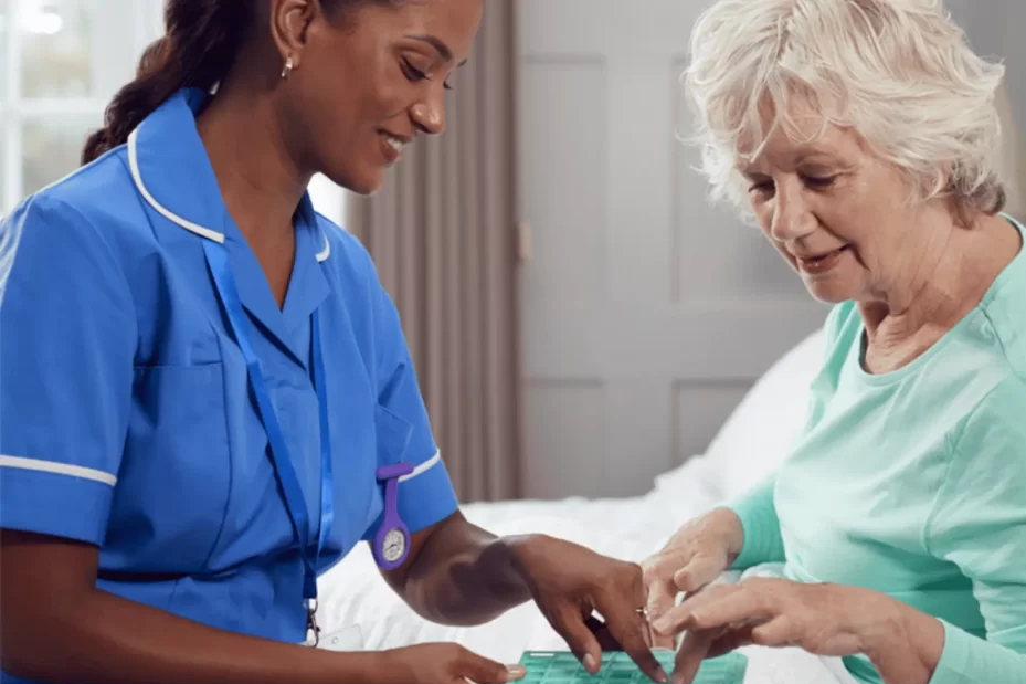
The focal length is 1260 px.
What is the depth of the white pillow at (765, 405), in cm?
231.8
